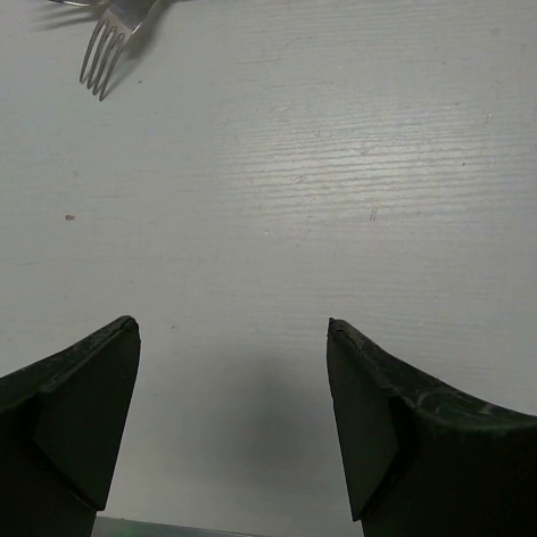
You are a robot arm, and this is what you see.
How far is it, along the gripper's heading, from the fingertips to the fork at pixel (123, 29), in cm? 21.3
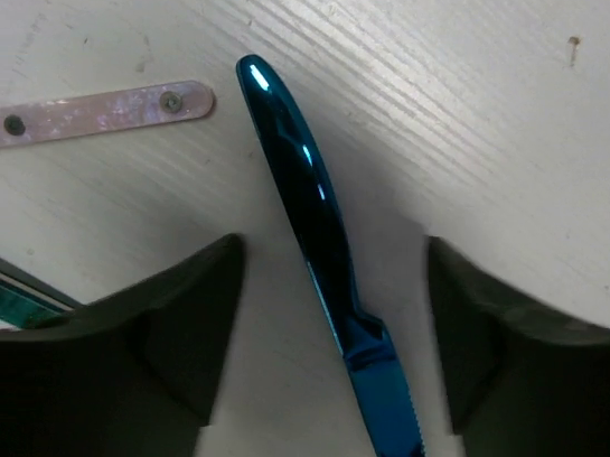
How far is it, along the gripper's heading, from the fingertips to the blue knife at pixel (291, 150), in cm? 1.7
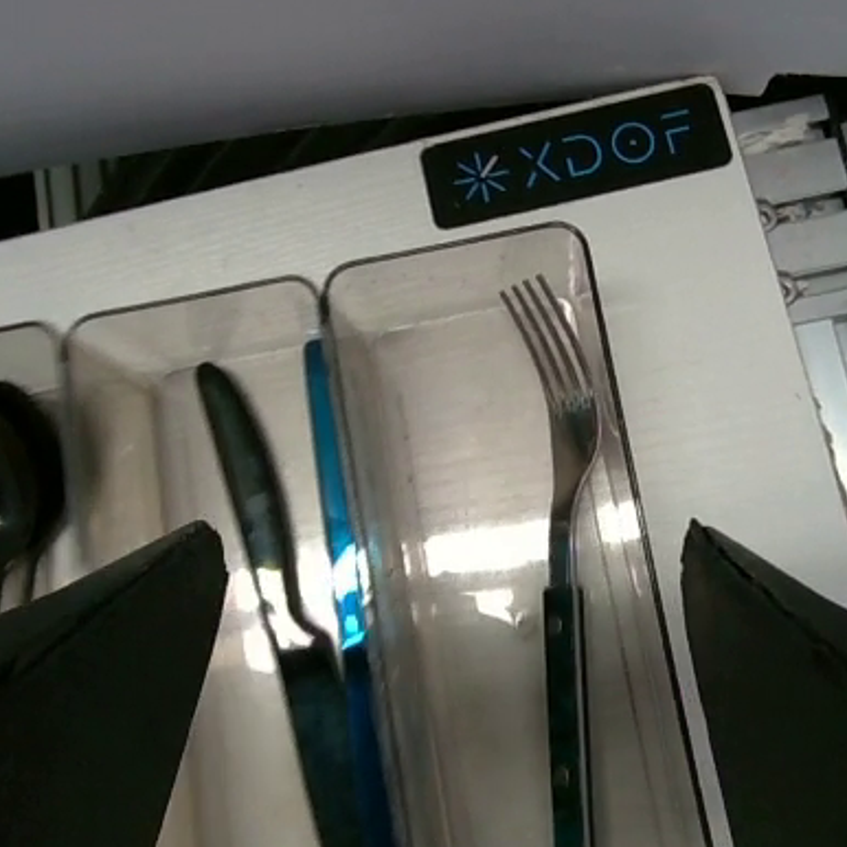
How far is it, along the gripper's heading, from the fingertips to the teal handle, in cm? 3.2
